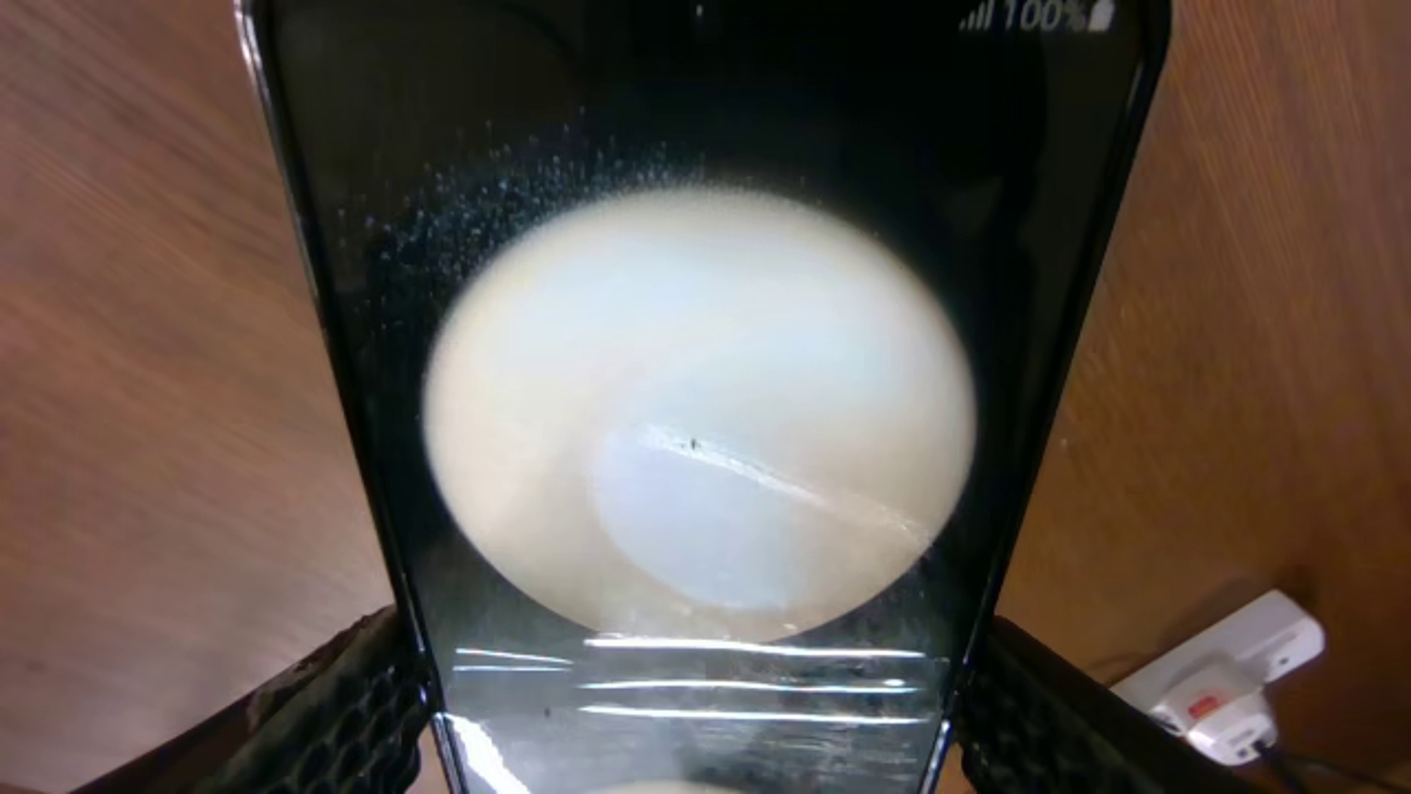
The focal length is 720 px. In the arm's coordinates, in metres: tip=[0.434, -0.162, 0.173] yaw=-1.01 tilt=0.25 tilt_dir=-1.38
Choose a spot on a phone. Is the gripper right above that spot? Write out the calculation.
Phone: at (933, 120)
Going straight down, the gripper lands at: (699, 651)
Gap right in the picture ~ 0.019 m
Gap up in the picture ~ 0.067 m
Picture right, in the arm's axes = (cos(yaw), sin(yaw)) = (cos(-1.01), sin(-1.01)) = (0.532, -0.847)
Picture up, in the arm's axes = (-sin(yaw), cos(yaw)) = (0.847, 0.532)
Move = gap right * picture right + gap up * picture up = 0.019 * (0.532, -0.847) + 0.067 * (0.847, 0.532) = (0.067, 0.020) m
New position = tip + move = (0.434, -0.162) + (0.067, 0.020) = (0.501, -0.142) m
Distance to move = sqrt(0.067**2 + 0.020**2) = 0.070 m
Lined up (within 0.02 m)? 0.070 >= 0.02, so no
